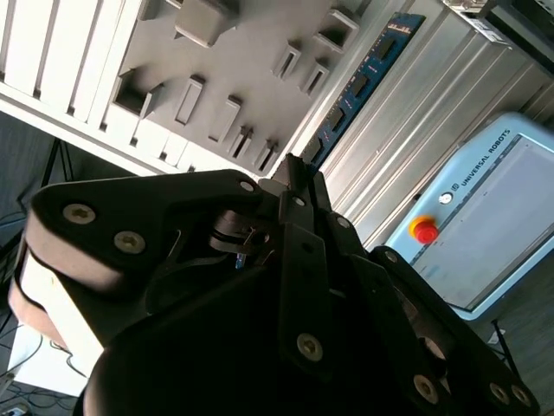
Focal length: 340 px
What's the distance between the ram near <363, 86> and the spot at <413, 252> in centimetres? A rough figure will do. Approx. 38 cm.
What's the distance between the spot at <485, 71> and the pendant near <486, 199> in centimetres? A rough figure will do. Approx. 16 cm.
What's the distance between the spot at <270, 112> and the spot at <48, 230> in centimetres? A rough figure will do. Approx. 36 cm.
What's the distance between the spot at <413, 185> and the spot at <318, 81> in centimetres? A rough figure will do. Approx. 20 cm.
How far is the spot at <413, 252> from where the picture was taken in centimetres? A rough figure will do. Approx. 48 cm.
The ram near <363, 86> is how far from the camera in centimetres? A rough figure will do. Approx. 15 cm.
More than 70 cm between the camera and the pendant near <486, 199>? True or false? False.
